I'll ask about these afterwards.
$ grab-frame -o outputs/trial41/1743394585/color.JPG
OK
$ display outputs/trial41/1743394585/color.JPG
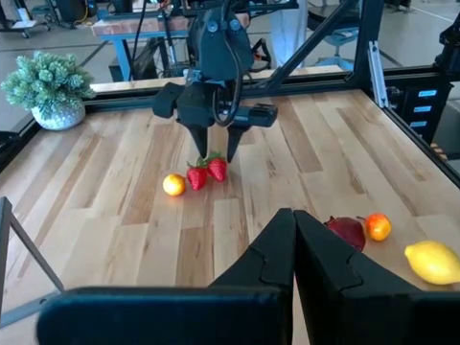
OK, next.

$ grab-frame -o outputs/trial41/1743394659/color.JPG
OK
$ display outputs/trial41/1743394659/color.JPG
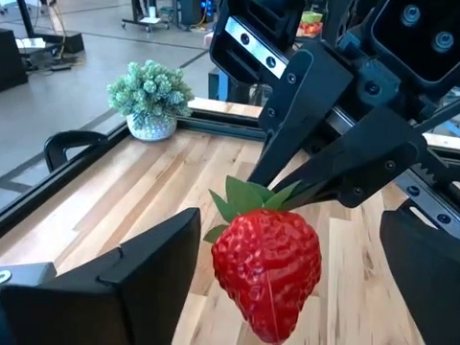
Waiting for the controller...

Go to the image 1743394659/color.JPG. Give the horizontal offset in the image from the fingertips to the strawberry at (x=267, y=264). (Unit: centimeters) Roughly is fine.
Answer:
left 1 cm
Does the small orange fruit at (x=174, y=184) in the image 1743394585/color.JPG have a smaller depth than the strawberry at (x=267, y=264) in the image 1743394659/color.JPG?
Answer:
no
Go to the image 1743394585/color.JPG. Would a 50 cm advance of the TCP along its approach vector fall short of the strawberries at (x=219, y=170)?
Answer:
no
